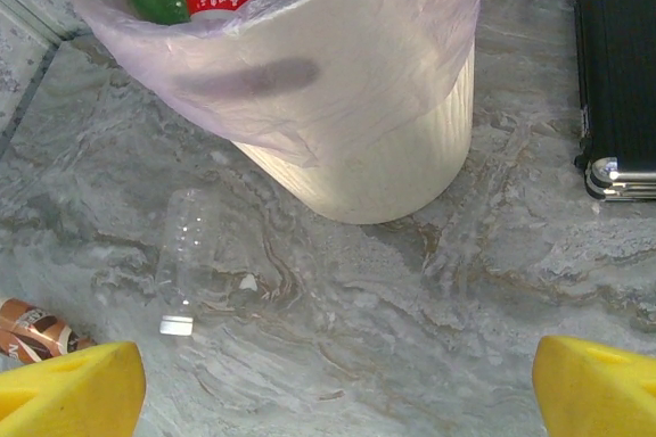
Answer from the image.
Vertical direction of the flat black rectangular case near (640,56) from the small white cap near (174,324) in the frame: up
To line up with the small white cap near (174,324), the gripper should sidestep left.
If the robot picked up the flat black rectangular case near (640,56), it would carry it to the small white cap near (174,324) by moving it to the left in the frame.
